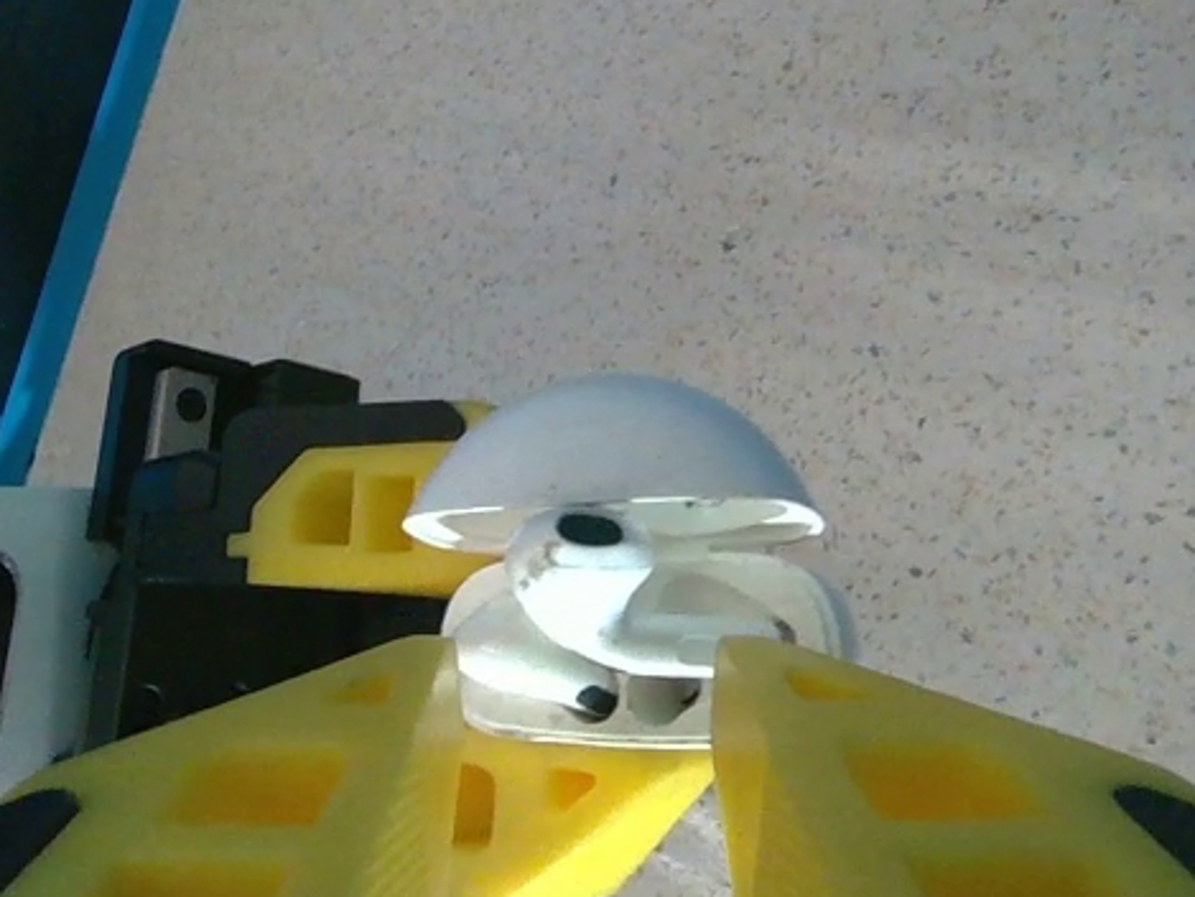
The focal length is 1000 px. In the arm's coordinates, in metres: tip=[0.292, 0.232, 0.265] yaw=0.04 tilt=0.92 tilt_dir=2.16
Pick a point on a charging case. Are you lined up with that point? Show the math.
Charging case: at (617, 452)
Where the gripper would land if lowered straight down: (661, 674)
Offset right in the image ~ 0.000 m
Offset up in the image ~ 0.022 m
Image right, in the arm's axes = (cos(yaw), sin(yaw)) = (cos(0.04), sin(0.04)) = (0.999, 0.040)
Image up, in the arm's axes = (-sin(yaw), cos(yaw)) = (-0.040, 0.999)
Move = offset right * image right + offset up * image up = 0.000 * (0.999, 0.040) + 0.022 * (-0.040, 0.999) = (-0.001, 0.022) m
Target = tip + move = (0.292, 0.232) + (-0.001, 0.022) = (0.291, 0.254) m
Distance to move = sqrt((-0.001)**2 + 0.022**2) = 0.022 m
Lined up (within 0.02 m)? 0.022 >= 0.02, so no
